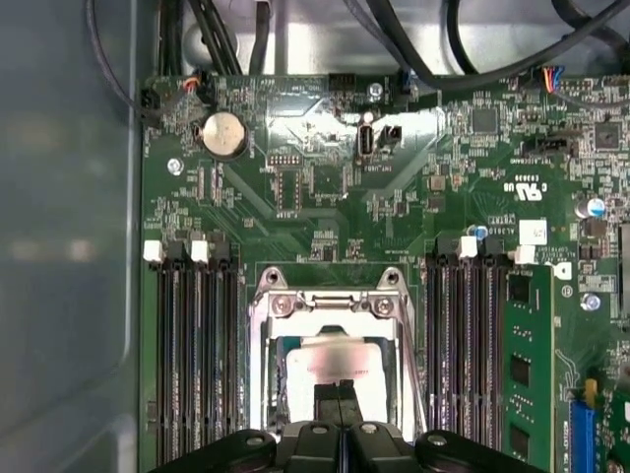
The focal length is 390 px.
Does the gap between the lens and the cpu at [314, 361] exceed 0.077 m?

yes

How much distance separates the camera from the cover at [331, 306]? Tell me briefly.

Somewhere near 0.177 m.

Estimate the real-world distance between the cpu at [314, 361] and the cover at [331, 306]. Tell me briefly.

Looks like 0.025 m.

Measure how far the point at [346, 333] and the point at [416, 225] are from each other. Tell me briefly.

Straight line: 0.060 m.

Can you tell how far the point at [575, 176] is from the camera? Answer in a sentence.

I'd estimate 0.182 m.

